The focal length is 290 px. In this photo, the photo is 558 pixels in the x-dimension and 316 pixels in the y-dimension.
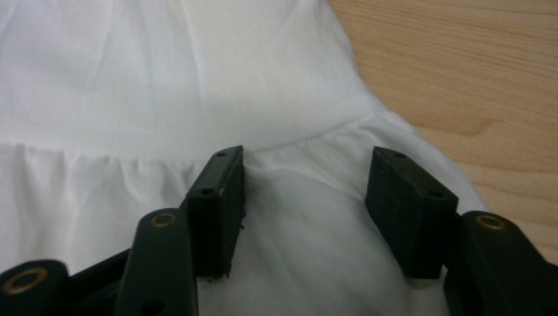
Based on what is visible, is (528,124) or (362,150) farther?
(528,124)

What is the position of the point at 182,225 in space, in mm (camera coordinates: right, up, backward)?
(-22, -15, -65)

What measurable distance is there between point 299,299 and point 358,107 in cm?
7.8

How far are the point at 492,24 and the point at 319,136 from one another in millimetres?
133

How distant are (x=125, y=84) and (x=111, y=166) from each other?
4.8 centimetres

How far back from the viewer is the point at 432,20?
16.2 centimetres

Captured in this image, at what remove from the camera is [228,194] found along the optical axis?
78 mm

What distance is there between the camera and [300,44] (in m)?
0.148

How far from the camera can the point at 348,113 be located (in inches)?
4.71

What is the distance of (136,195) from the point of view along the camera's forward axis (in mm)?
106

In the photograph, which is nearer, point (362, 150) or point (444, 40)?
point (362, 150)

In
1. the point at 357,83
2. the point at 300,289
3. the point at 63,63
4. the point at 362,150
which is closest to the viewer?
the point at 300,289

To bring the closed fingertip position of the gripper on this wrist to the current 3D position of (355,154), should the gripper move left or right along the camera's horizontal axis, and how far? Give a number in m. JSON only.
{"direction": "right", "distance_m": 0.020}

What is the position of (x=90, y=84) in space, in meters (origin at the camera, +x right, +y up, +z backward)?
(-0.095, 0.037, -0.144)

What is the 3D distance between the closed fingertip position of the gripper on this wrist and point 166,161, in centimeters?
5.5

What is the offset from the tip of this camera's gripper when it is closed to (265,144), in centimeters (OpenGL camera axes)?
(-1.4, 1.2, -0.4)

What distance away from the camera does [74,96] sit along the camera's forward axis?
139mm

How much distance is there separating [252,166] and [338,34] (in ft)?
0.296

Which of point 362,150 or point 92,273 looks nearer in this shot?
point 92,273

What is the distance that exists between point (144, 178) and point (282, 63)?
0.270ft

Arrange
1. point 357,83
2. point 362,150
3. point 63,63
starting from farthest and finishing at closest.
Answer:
point 63,63 > point 357,83 > point 362,150

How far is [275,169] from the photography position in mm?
108

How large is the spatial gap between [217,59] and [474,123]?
0.127 m

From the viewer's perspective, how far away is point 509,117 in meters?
0.133

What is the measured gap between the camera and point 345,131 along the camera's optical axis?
11.5 centimetres

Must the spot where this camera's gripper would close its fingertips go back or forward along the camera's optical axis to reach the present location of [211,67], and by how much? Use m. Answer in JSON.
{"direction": "forward", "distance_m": 0.030}

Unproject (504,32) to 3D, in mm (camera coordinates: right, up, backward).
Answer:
(126, 70, -158)
